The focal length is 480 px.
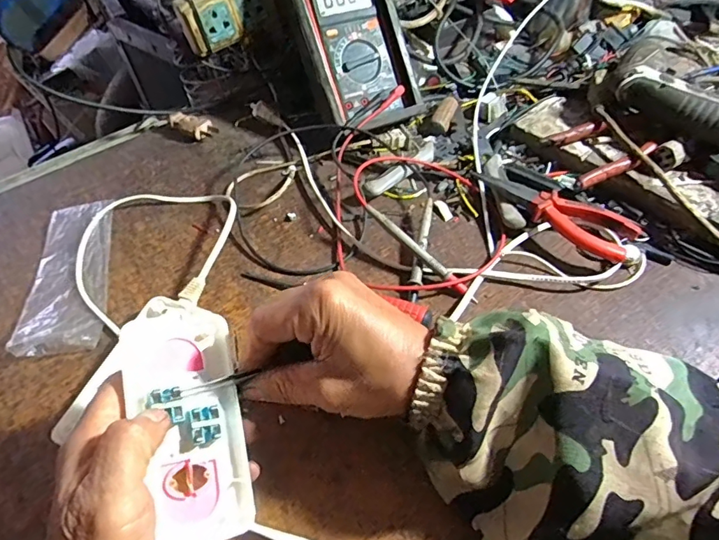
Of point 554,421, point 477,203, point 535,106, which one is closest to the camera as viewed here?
point 554,421

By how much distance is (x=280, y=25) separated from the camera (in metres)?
0.56

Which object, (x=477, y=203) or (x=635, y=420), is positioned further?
(x=477, y=203)

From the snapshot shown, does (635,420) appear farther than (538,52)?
No

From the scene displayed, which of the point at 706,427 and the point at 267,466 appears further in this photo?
the point at 267,466

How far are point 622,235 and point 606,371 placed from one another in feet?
0.71

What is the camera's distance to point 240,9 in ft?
1.72

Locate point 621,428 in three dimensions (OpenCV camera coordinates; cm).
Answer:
(13.8, 8.3, 25.1)

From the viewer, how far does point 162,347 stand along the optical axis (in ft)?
0.95

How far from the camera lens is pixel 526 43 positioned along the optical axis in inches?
26.89

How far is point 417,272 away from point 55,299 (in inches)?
12.38

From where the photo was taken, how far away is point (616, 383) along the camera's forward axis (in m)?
0.25

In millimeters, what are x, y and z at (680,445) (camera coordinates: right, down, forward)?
(168, 92, 248)

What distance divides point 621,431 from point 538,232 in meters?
0.23

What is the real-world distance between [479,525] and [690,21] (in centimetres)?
71.4

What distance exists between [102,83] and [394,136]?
1.56 m

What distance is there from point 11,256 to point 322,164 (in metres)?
0.32

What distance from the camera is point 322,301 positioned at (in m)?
0.26

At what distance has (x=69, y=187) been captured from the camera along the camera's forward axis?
53.2cm

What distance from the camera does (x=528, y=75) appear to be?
610 mm

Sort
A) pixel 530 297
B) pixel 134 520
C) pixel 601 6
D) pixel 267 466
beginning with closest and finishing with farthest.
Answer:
pixel 134 520 → pixel 267 466 → pixel 530 297 → pixel 601 6

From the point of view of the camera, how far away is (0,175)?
5.357 feet

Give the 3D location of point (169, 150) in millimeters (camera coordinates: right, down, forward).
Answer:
(-222, -139, 570)
